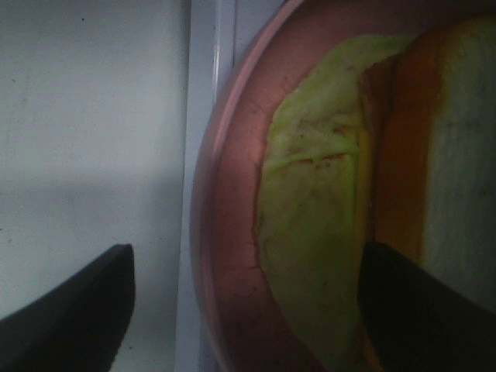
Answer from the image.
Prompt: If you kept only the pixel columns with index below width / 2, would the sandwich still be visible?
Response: no

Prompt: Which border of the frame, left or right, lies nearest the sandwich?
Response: right

